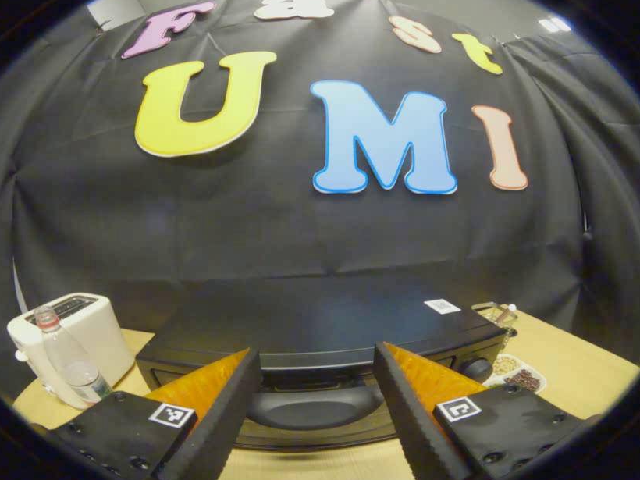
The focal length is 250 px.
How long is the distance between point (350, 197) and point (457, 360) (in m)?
0.398

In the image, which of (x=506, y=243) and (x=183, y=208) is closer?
(x=183, y=208)

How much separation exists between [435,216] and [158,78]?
2.605 ft

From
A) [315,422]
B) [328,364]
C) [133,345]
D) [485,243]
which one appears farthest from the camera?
[485,243]

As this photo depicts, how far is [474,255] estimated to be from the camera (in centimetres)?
56.1

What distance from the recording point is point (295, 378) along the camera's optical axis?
0.526ft

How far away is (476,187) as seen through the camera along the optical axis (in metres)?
0.549

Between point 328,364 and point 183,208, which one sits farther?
point 183,208

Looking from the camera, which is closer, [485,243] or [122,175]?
[122,175]

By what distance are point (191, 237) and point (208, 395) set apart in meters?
0.439

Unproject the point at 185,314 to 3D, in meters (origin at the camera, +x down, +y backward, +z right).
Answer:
(0.099, -0.249, -0.156)

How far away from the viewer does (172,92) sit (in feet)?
1.355

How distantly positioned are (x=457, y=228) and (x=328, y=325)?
0.468 metres

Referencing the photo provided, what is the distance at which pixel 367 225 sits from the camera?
0.510 meters

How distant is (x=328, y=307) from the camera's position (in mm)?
286

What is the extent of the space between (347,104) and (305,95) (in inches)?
3.84

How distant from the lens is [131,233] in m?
0.432

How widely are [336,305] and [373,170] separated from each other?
1.135 ft

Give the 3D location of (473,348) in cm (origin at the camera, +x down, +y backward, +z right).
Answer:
(11.3, -17.9, 14.4)

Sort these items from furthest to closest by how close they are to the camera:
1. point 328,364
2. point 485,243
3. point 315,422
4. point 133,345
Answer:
point 485,243, point 133,345, point 328,364, point 315,422

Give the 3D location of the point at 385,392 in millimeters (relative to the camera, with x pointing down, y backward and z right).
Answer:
(94, -109, 37)

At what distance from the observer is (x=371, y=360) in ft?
0.557

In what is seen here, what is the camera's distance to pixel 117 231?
1.389 feet
